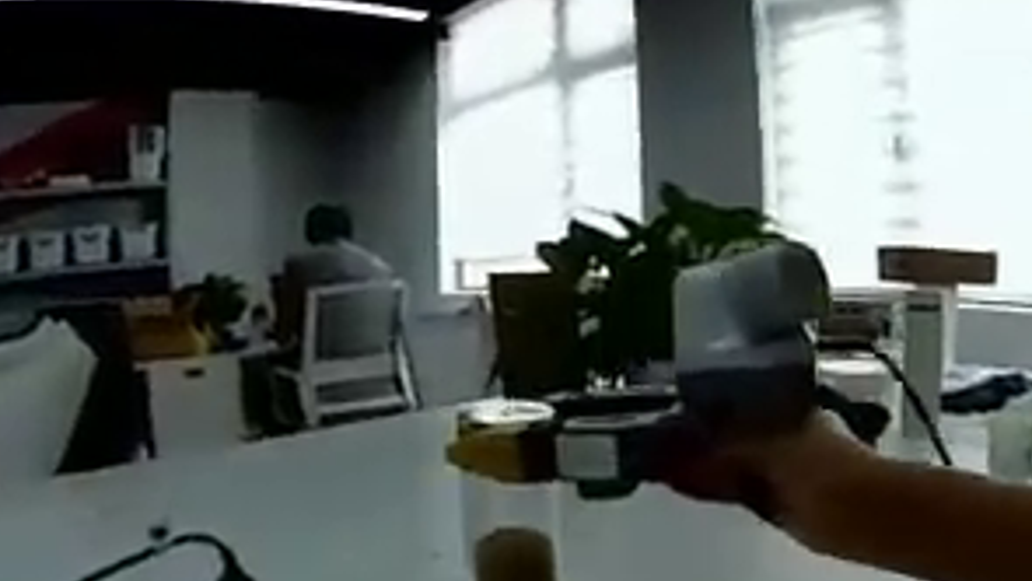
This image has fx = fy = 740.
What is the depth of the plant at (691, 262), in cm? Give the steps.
Physical size: about 29.6 cm
Opposite edges: (577, 309), (772, 230)
Size in pixels = sqrt((772 - 577)^2 + (309 - 230)^2) = 210 px
Depth = focal length * physical size / size in pixels = 740 * 29.6 / 210 = 104.3 cm
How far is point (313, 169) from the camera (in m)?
5.090
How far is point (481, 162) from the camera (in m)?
4.062
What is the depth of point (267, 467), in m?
0.973
